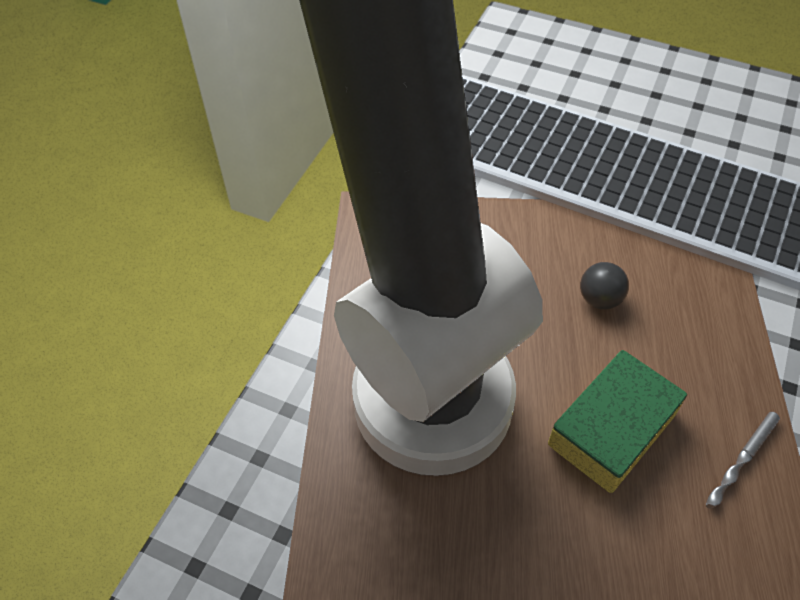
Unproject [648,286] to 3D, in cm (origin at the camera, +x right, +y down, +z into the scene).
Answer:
(23.1, -1.3, 72.6)

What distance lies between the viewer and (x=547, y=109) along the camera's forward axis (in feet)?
2.784

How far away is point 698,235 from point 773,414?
18.8cm

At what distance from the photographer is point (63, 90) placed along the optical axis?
220.1 cm

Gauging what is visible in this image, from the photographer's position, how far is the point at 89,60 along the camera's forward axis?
2280mm

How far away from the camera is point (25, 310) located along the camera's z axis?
1.751 metres

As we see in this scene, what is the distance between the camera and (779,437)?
0.635 m

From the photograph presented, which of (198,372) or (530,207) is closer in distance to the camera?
(530,207)

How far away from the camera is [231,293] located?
1.777m

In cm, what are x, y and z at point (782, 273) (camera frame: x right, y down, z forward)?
(35.2, -2.4, 71.8)

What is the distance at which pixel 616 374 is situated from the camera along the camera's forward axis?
63.0 centimetres

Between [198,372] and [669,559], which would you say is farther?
[198,372]

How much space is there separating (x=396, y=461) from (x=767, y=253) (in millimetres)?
402

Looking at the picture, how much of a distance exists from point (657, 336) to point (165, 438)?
1.142m

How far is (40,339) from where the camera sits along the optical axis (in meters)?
1.705

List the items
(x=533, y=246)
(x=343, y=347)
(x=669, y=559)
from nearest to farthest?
1. (x=669, y=559)
2. (x=343, y=347)
3. (x=533, y=246)

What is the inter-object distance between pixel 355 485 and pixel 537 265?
0.275 metres
